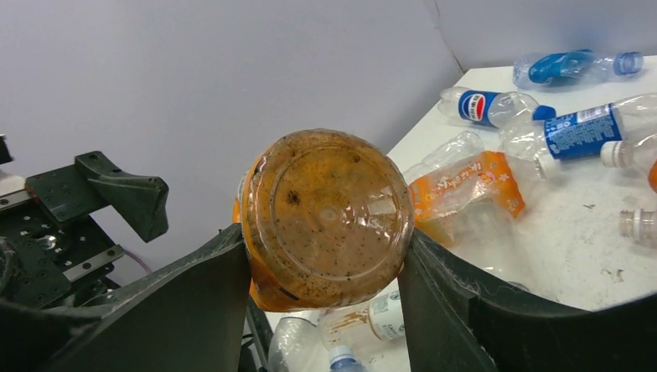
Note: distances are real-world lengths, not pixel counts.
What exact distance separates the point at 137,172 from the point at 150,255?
16.8 cm

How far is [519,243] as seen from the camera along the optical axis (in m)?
0.440

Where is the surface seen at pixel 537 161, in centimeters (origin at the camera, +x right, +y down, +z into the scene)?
(26.8, -3.2, 45.9)

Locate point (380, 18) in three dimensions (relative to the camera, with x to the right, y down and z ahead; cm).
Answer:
(11.3, -36.0, 78.0)

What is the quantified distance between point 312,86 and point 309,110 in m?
0.049

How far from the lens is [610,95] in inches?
20.21

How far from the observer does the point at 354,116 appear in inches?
31.94

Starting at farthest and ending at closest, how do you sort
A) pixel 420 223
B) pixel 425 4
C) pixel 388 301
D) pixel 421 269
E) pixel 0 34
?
pixel 425 4
pixel 0 34
pixel 420 223
pixel 388 301
pixel 421 269

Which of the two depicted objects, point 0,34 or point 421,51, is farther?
point 421,51

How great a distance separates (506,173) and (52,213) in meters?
0.466

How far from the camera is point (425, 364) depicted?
0.344 feet

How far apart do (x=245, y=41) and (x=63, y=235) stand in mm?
512

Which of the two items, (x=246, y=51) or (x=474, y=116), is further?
(x=246, y=51)

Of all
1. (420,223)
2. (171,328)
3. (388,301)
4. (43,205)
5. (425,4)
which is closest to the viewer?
(171,328)

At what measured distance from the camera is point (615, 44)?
0.554 meters

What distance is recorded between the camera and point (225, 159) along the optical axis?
0.727 m

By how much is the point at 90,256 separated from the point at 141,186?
8.1cm

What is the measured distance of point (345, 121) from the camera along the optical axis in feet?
2.648

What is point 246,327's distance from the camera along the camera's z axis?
0.681m

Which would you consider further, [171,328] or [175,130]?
[175,130]

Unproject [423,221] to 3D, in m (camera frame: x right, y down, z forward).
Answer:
(0.127, 0.048, 0.484)

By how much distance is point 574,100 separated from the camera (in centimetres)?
55.1

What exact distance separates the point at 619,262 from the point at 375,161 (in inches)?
14.48
